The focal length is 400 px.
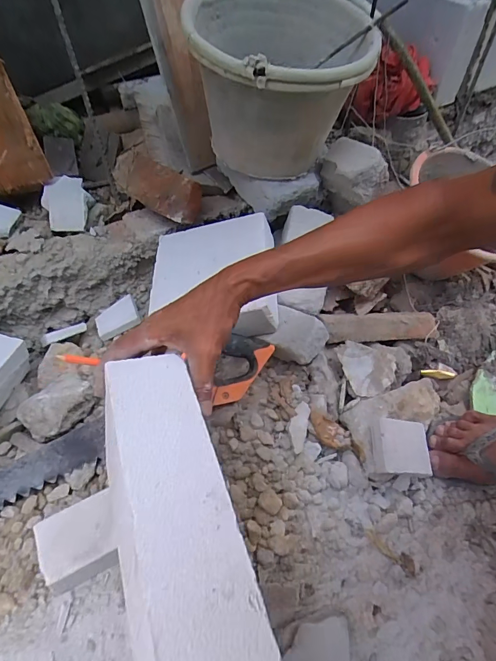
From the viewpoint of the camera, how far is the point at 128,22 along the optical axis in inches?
34.03

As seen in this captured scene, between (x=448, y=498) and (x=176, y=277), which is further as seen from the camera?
(x=176, y=277)

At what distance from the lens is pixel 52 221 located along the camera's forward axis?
2.388ft

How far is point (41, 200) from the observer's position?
0.747 meters

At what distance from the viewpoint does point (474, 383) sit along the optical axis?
66.7 centimetres

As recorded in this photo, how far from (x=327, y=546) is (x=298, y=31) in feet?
2.735

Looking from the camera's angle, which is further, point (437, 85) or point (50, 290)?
point (437, 85)

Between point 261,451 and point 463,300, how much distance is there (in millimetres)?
503

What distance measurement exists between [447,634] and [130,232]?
738 mm

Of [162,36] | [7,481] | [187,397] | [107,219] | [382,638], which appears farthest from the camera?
[107,219]

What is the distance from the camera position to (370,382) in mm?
651

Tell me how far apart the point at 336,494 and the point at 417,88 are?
32.64 inches

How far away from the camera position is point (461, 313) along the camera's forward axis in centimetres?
74.0

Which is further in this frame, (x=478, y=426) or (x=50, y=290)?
(x=50, y=290)

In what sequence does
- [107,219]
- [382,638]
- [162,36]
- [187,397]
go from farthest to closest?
[107,219], [162,36], [382,638], [187,397]

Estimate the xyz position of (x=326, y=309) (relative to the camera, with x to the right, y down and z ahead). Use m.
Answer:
(0.149, -0.039, 0.750)

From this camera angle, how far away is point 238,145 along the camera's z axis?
25.61 inches

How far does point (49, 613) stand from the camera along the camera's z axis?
48.5 centimetres

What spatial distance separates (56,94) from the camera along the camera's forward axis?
824 millimetres

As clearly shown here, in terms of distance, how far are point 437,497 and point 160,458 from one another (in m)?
0.424

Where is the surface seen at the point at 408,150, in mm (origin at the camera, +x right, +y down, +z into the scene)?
(380, -426, 917)

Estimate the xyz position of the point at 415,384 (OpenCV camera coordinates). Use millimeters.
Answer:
(258, 83, 611)

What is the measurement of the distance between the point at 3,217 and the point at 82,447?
444mm
